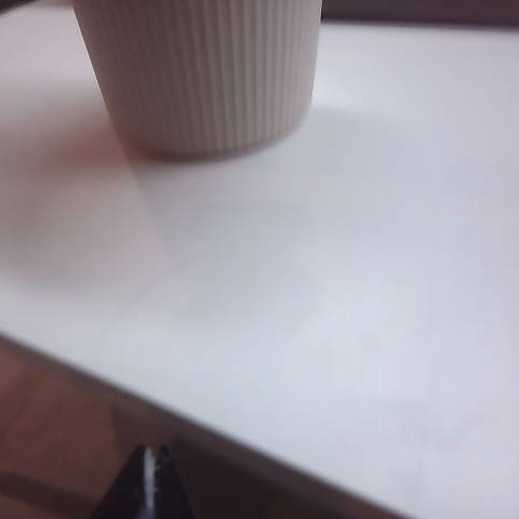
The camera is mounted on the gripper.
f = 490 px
How far is the white ribbed trash can at x=200, y=76 from the end effector fingertips?
a. 6 in
b. 12 in
c. 47 in
d. 24 in
=> b
